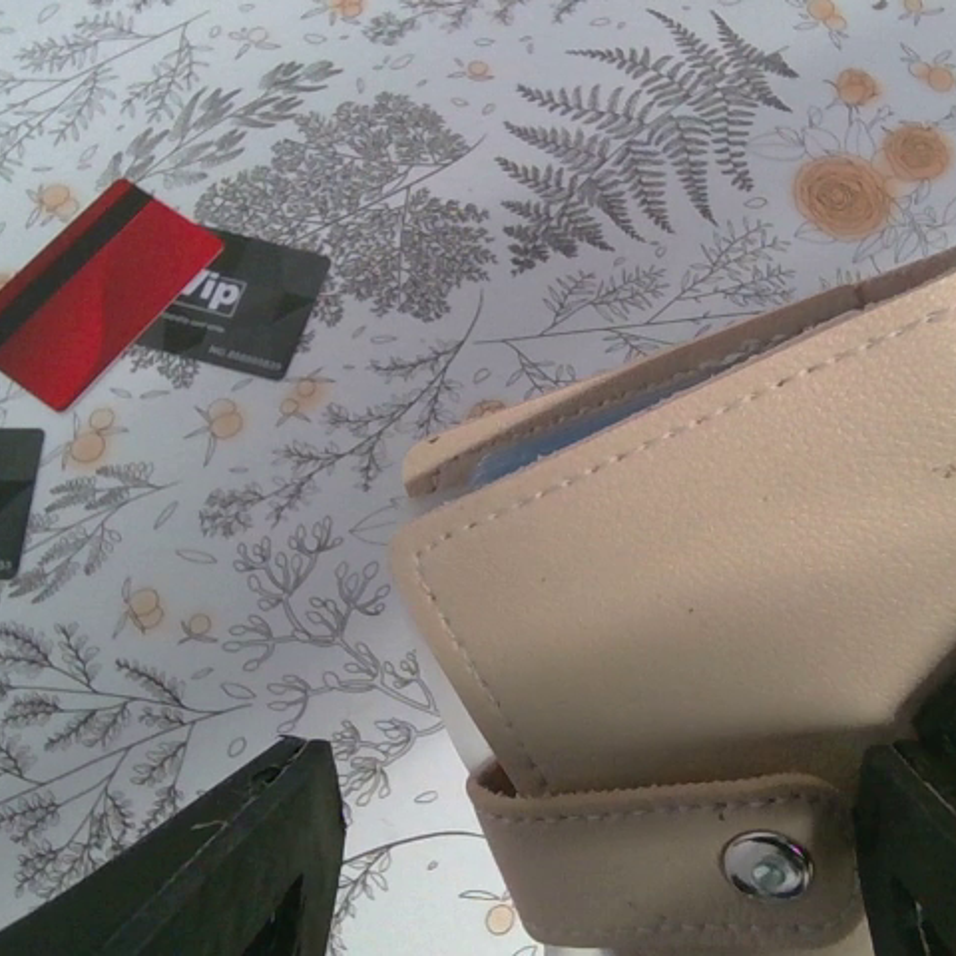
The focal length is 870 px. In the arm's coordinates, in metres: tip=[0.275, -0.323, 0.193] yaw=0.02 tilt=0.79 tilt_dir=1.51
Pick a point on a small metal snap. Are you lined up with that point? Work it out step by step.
Small metal snap: at (767, 865)
Spot straight below the gripper: (601, 787)
Gap right in the image ~ 0.019 m
Gap up in the image ~ -0.009 m
Image right, in the arm's axes = (cos(yaw), sin(yaw)) = (cos(0.02), sin(0.02)) = (1.000, 0.020)
Image up, in the arm's axes = (-sin(yaw), cos(yaw)) = (-0.020, 1.000)
Move = gap right * image right + gap up * image up = 0.019 * (1.000, 0.020) + (-0.009) * (-0.020, 1.000) = (0.019, -0.009) m
Target = tip + move = (0.275, -0.323) + (0.019, -0.009) = (0.294, -0.332) m
Distance to move = sqrt(0.019**2 + (-0.009)**2) = 0.021 m
Lined up (within 0.02 m)? 0.021 >= 0.02, so no
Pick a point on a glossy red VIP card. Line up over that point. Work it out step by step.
Glossy red VIP card: at (128, 253)
Spot straight below the gripper: (601, 787)
Gap right in the image ~ -0.164 m
Gap up in the image ~ 0.190 m
Image right, in the arm's axes = (cos(yaw), sin(yaw)) = (cos(0.02), sin(0.02)) = (1.000, 0.020)
Image up, in the arm's axes = (-sin(yaw), cos(yaw)) = (-0.020, 1.000)
Move = gap right * image right + gap up * image up = -0.164 * (1.000, 0.020) + 0.190 * (-0.020, 1.000) = (-0.168, 0.187) m
Target = tip + move = (0.275, -0.323) + (-0.168, 0.187) = (0.107, -0.136) m
Distance to move = sqrt((-0.168)**2 + 0.187**2) = 0.251 m
Lined up to begin with (within 0.02 m)? 0.251 >= 0.02, so no
